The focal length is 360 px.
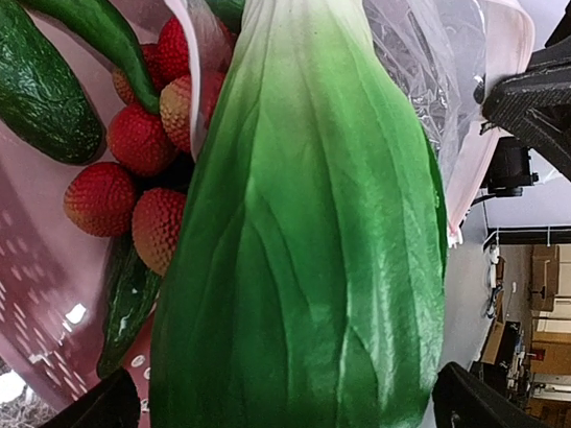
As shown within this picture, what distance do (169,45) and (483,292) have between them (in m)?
0.821

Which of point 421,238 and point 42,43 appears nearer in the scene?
point 421,238

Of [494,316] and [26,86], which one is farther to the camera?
[494,316]

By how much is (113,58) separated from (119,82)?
16 millimetres

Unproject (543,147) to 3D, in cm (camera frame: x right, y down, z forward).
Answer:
(10.1, -2.5, 11.3)

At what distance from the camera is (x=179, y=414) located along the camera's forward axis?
0.233 feet

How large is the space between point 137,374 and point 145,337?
0.021 metres

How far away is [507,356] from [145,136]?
12.099 ft

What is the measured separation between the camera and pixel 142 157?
0.499 ft

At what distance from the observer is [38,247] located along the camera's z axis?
14.8 centimetres

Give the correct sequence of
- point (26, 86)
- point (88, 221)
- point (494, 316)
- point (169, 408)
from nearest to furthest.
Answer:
point (169, 408)
point (26, 86)
point (88, 221)
point (494, 316)

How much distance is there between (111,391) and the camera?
3.07 inches

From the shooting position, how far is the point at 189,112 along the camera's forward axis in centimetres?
12.7

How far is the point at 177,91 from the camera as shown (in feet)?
0.425

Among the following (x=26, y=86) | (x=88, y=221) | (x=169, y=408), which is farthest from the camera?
(x=88, y=221)

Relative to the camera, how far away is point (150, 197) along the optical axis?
0.149 meters

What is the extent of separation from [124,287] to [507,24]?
18.7 centimetres

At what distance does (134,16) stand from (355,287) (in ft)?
0.670

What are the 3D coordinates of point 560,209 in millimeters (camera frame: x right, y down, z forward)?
(589, -5, 612)

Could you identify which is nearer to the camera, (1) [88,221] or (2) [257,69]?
(2) [257,69]

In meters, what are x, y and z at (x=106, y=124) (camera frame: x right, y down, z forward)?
(-0.096, -0.048, 0.173)

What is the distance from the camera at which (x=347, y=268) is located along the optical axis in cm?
7.3

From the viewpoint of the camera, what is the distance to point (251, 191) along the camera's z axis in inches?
3.09
